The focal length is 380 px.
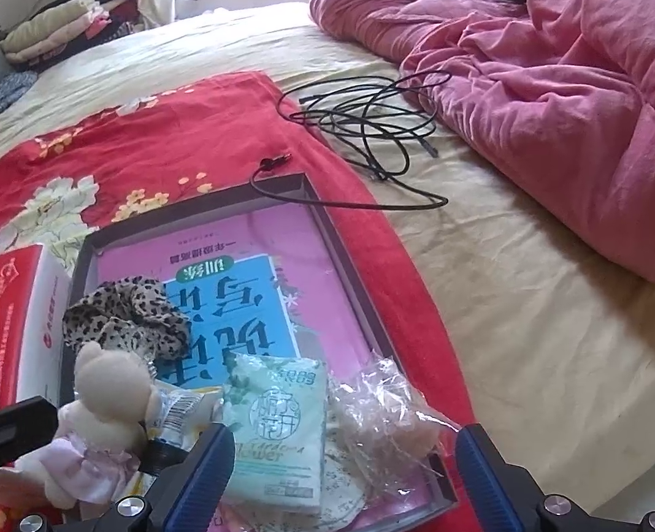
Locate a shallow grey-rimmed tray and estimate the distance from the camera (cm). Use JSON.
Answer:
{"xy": [356, 303], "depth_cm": 27.0}

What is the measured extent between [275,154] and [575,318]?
1.203 feet

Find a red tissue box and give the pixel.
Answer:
(7,315)

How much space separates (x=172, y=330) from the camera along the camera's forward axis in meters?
0.240

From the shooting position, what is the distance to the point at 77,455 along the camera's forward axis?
0.150 metres

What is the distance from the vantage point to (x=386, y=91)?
59.0 centimetres

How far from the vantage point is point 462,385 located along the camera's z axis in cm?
22.8

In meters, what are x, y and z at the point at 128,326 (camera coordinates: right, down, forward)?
(-0.134, 0.036, 0.227)

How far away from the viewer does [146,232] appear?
0.333 metres

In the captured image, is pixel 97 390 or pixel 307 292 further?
pixel 307 292

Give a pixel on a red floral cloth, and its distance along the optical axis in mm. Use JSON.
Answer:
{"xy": [49, 155], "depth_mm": 501}

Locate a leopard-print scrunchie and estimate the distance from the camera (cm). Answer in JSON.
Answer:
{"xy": [129, 315], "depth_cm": 24.1}

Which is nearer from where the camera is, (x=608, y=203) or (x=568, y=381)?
(x=568, y=381)

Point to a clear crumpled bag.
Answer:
(387, 413)

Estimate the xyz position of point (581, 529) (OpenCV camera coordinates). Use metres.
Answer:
(0.053, 0.052, 0.051)

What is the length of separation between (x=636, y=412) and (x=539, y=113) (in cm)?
29.6

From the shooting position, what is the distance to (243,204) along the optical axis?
35.2 cm

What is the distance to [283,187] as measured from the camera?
353mm

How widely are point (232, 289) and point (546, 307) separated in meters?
0.261

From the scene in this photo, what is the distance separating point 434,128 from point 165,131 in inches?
15.12

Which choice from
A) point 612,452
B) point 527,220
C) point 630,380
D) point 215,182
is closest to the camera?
point 612,452

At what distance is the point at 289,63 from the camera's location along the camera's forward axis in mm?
727

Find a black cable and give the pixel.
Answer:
[362, 125]
